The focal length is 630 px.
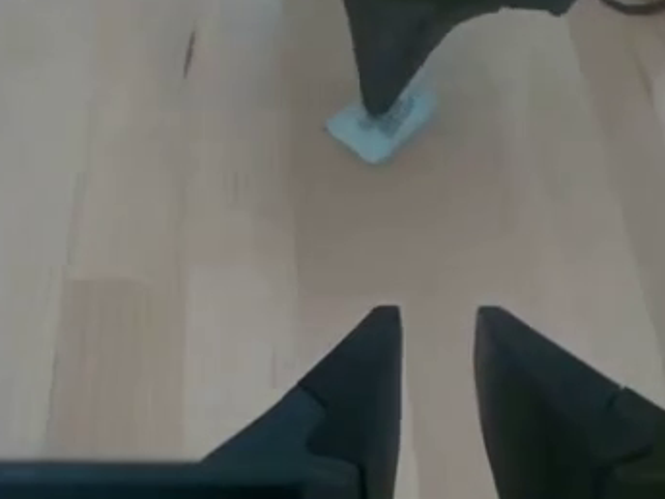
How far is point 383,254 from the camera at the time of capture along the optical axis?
29.4cm

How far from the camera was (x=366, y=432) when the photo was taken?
6.5 centimetres

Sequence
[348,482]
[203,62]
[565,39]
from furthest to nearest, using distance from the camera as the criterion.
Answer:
[565,39] > [203,62] > [348,482]

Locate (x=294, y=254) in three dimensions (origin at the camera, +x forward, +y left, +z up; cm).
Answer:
(28.2, 1.6, -0.2)

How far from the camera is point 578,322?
0.306m

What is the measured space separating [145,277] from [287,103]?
0.379ft

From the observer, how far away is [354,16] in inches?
10.45

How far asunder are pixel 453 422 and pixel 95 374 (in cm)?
14.5

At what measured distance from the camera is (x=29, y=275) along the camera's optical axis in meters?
0.250

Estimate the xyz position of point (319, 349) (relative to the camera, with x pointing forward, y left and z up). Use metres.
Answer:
(0.266, 0.005, -0.042)

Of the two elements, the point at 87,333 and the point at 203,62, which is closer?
the point at 87,333

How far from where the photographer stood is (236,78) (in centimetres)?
31.7

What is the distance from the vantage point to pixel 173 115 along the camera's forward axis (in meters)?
0.298

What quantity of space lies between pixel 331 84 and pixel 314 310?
0.420ft

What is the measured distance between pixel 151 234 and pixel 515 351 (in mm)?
213

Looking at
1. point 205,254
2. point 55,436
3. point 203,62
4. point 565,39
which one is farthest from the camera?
point 565,39

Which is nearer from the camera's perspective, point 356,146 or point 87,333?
point 87,333

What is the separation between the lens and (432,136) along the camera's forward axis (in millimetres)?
333

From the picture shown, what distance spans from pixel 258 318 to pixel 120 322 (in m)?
0.054

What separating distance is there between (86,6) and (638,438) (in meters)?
0.325

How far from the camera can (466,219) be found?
0.315 meters

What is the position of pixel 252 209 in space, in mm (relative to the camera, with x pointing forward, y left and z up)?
(287, 36, 18)

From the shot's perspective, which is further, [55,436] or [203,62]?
[203,62]
